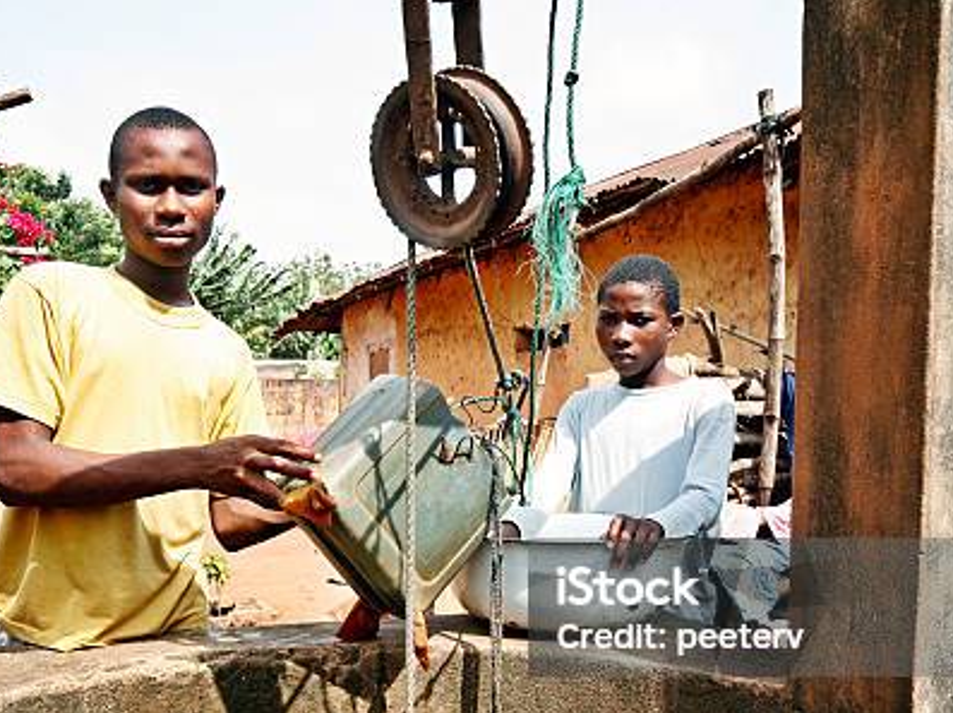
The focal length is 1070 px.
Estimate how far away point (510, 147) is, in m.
1.722
